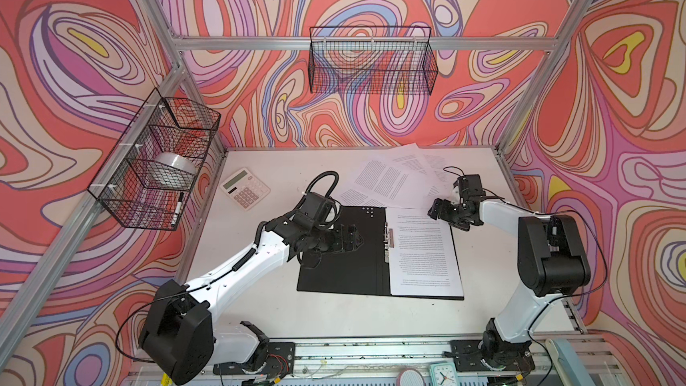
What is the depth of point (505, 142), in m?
1.241
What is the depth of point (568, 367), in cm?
69.6
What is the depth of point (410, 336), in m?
0.806
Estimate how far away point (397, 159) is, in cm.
120.7
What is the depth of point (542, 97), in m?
1.033
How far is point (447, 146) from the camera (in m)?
1.284
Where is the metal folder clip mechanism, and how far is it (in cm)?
(389, 232), 96.8 cm
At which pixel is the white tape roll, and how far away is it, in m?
(174, 163), 0.750 m
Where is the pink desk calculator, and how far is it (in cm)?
(243, 186), 107.9 cm
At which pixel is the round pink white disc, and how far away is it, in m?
(411, 384), 0.679 m
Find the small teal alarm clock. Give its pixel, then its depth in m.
(444, 377), 0.705 m
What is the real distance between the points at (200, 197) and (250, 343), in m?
0.660
